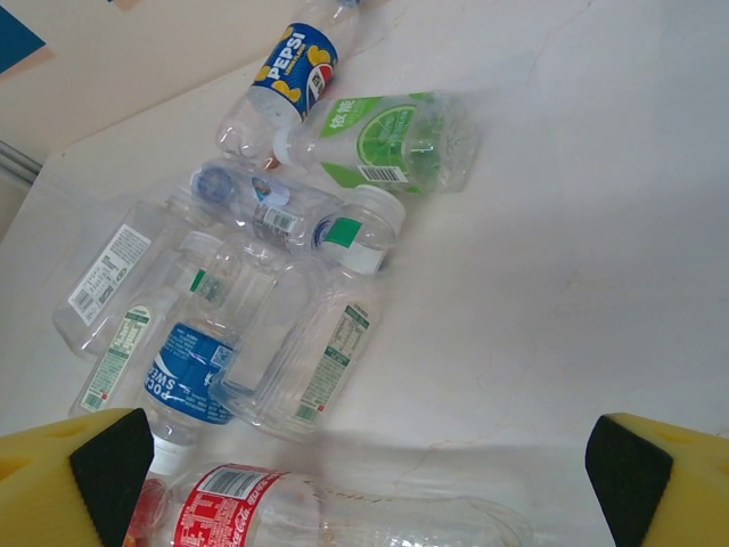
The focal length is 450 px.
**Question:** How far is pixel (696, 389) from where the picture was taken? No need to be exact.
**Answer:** Around 0.20 m.

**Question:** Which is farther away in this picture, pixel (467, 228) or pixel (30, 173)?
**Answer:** Pixel (30, 173) sits farther back.

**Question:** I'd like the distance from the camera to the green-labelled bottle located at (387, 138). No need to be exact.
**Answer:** Its depth is about 0.29 m.

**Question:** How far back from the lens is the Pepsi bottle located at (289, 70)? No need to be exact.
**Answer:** Approximately 0.39 m.

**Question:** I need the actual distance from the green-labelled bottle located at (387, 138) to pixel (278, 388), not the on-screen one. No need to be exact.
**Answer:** About 0.17 m, straight-line.

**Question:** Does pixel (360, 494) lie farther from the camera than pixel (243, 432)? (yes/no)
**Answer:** no

